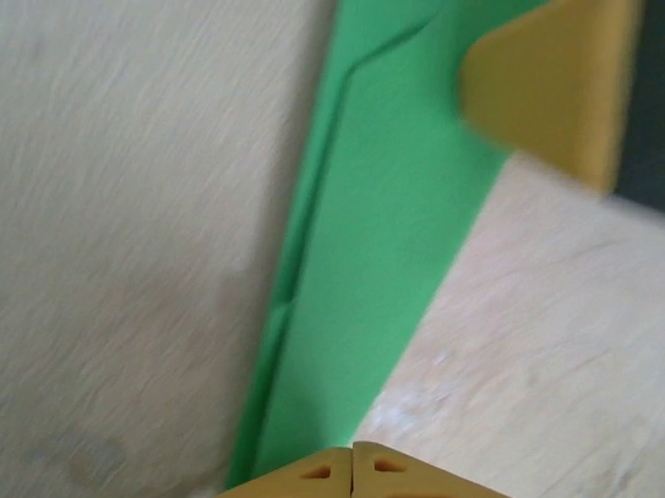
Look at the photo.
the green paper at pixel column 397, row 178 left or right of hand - right
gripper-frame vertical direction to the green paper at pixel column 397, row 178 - up
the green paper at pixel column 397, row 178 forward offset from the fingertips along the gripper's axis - 0.034 meters
